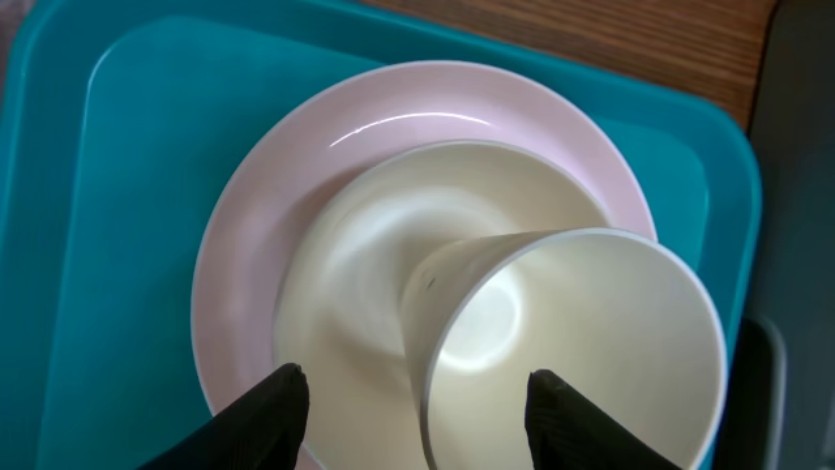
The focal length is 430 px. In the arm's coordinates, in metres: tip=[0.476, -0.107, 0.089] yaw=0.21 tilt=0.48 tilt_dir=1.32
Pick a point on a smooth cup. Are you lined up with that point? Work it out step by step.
Smooth cup: pixel (581, 302)
Going straight down, the gripper lands at: (373, 314)
Error right in the image ≈ 0.067 m
Error up in the image ≈ 0.010 m
Image right, in the arm's axes = (cos(yaw), sin(yaw)) = (cos(0.21), sin(0.21)) = (0.978, 0.208)
Image up, in the arm's axes = (-sin(yaw), cos(yaw)) = (-0.208, 0.978)
Move = error right * image right + error up * image up = 0.067 * (0.978, 0.208) + 0.010 * (-0.208, 0.978) = (0.063, 0.024) m
New position = tip + move = (0.476, -0.107) + (0.063, 0.024) = (0.539, -0.083) m
Distance to move = sqrt(0.063^2 + 0.024^2) = 0.067 m
Lined up (within 0.02 m)? 0.067 >= 0.02, so no
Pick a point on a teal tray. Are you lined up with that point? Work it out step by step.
Teal tray: pixel (151, 84)
Going straight down, the gripper lands at: (373, 314)
Error right in the image ≈ -0.082 m
Error up in the image ≈ 0.087 m
Image right, in the arm's axes = (cos(yaw), sin(yaw)) = (cos(0.21), sin(0.21)) = (0.978, 0.208)
Image up, in the arm's axes = (-sin(yaw), cos(yaw)) = (-0.208, 0.978)
Move = error right * image right + error up * image up = -0.082 * (0.978, 0.208) + 0.087 * (-0.208, 0.978) = (-0.098, 0.068) m
New position = tip + move = (0.476, -0.107) + (-0.098, 0.068) = (0.378, -0.039) m
Distance to move = sqrt((-0.098)^2 + 0.068^2) = 0.119 m
Lined up (within 0.02 m)? 0.119 >= 0.02, so no
